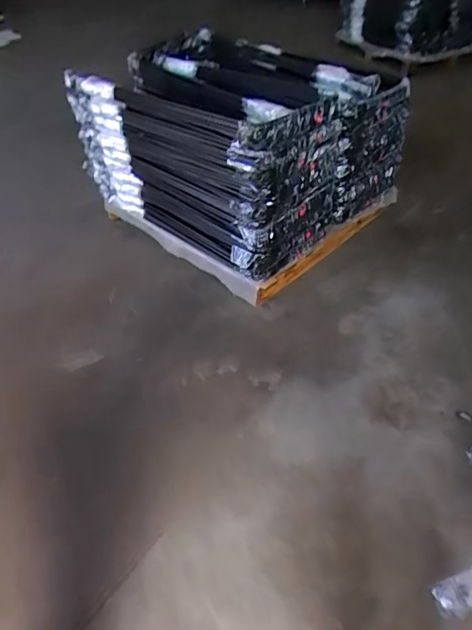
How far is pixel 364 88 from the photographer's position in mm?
1678

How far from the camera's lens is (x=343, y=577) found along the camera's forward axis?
116.8 centimetres

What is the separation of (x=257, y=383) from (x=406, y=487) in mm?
531

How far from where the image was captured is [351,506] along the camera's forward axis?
1.266m

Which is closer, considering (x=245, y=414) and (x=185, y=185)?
(x=245, y=414)

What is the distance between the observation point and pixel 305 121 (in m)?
1.391

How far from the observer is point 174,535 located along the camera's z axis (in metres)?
1.212

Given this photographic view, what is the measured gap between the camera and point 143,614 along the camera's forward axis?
110.3 cm

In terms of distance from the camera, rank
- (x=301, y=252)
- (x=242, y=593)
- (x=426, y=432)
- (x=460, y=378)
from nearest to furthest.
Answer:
(x=242, y=593) < (x=426, y=432) < (x=460, y=378) < (x=301, y=252)

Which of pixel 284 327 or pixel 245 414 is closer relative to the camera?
pixel 245 414

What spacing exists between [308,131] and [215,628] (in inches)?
53.70

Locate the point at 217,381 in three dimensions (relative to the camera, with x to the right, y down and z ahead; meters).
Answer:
(-0.062, 0.223, 1.567)

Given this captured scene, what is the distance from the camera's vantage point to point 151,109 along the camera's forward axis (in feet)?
4.606

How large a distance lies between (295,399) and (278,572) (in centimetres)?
49.3

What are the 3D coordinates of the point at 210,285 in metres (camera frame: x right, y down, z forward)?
(-0.101, -0.116, 1.834)

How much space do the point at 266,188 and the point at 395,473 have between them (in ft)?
3.003

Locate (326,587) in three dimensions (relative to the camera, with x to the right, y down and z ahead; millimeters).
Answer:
(224, 671, 1156)

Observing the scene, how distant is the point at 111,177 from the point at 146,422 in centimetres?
101.1

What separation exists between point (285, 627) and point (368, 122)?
1.574 meters

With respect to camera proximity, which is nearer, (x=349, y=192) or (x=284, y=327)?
(x=284, y=327)

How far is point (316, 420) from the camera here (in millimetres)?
1425

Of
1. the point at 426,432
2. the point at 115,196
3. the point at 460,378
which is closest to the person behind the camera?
the point at 426,432

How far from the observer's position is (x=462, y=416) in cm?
144.6
